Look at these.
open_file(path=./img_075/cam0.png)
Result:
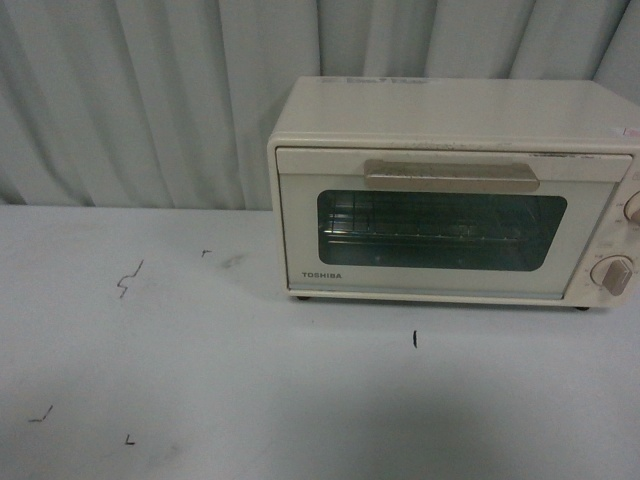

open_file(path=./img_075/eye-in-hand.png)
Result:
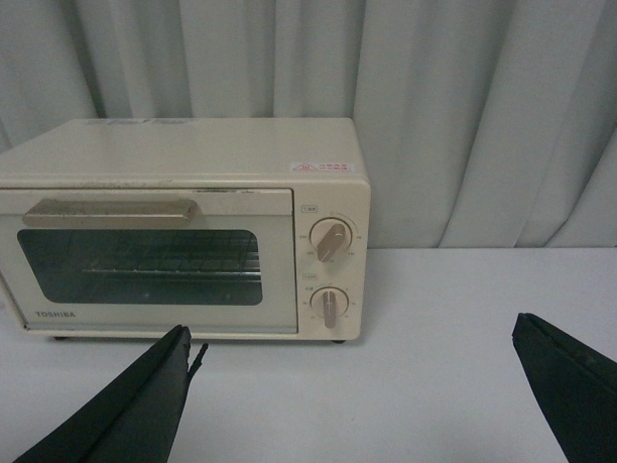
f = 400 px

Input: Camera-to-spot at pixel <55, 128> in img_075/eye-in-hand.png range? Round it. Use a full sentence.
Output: From the look of it, the spot at pixel <55, 128> in img_075/eye-in-hand.png is 0.47 meters from the camera.
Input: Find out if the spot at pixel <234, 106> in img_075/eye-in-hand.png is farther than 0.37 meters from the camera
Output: Yes.
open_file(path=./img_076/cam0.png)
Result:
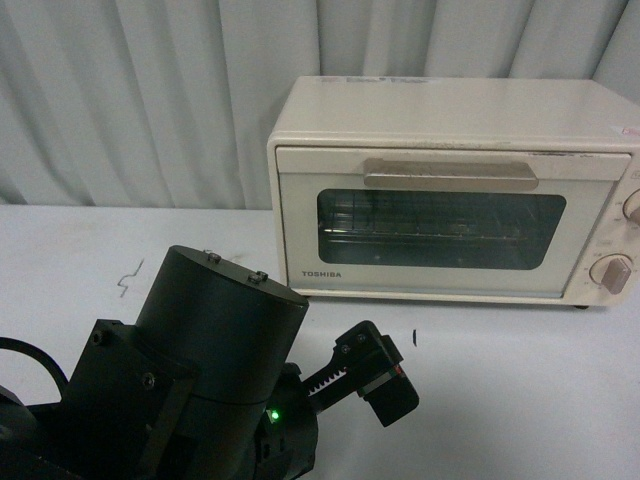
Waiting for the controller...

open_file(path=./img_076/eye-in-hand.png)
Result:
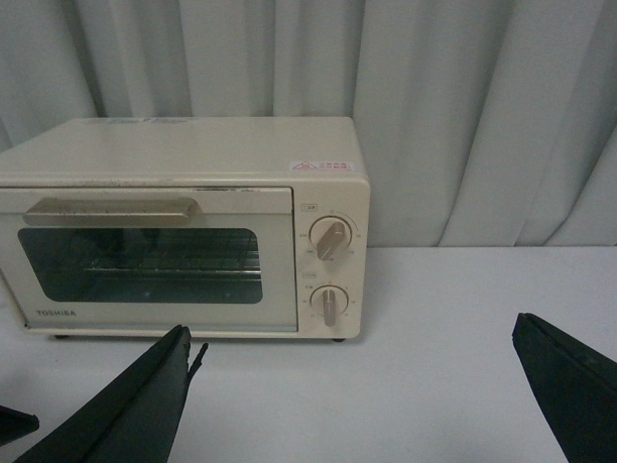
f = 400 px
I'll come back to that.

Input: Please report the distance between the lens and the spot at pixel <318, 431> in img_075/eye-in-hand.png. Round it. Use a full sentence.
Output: Measured from the camera, the spot at pixel <318, 431> in img_075/eye-in-hand.png is 0.36 meters away.
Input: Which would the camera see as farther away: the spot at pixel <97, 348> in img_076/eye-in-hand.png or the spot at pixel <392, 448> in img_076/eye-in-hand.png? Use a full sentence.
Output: Ranking the spot at pixel <97, 348> in img_076/eye-in-hand.png and the spot at pixel <392, 448> in img_076/eye-in-hand.png by depth, the farther comes out as the spot at pixel <97, 348> in img_076/eye-in-hand.png.
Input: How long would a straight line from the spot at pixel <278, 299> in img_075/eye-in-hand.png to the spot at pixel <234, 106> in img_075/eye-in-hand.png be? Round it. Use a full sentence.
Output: The 3D distance between the spot at pixel <278, 299> in img_075/eye-in-hand.png and the spot at pixel <234, 106> in img_075/eye-in-hand.png comes to 0.25 meters.
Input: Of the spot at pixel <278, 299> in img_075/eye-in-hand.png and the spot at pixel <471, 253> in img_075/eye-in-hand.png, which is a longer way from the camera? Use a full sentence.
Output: Between the spot at pixel <278, 299> in img_075/eye-in-hand.png and the spot at pixel <471, 253> in img_075/eye-in-hand.png, the more distant from the lens is the spot at pixel <471, 253> in img_075/eye-in-hand.png.
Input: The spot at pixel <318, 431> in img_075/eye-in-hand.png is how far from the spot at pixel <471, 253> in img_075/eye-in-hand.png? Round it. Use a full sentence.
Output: A straight line from the spot at pixel <471, 253> in img_075/eye-in-hand.png to the spot at pixel <318, 431> in img_075/eye-in-hand.png would be 0.38 meters long.
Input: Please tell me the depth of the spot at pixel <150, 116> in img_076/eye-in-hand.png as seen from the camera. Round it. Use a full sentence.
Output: Along the camera's viewing axis, the spot at pixel <150, 116> in img_076/eye-in-hand.png is 0.50 meters out.
